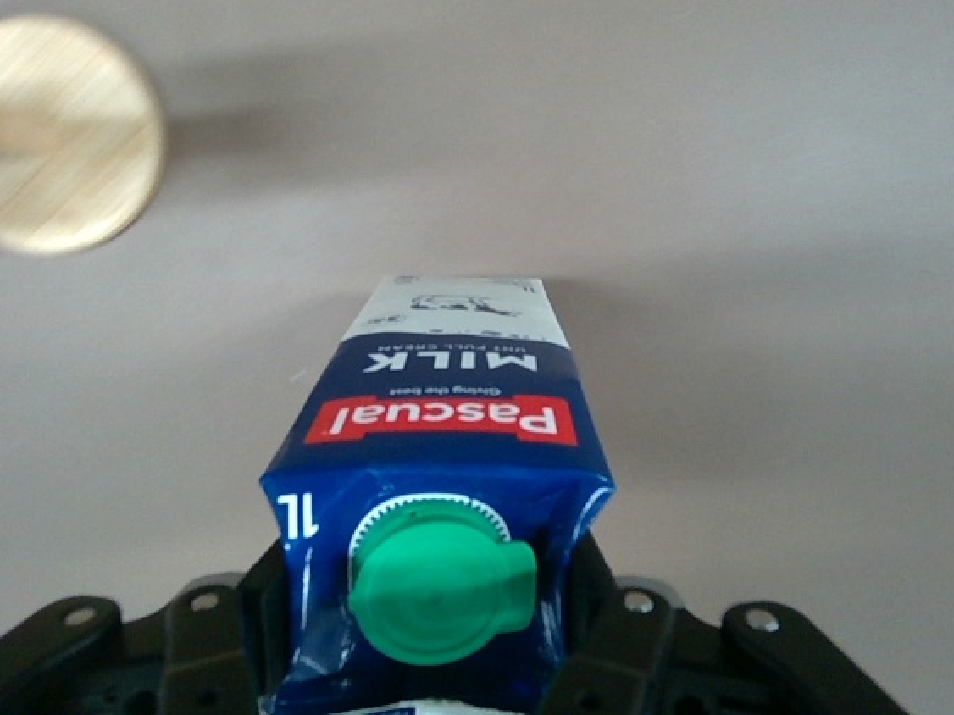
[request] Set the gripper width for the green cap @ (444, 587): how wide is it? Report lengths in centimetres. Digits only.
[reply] 3.2
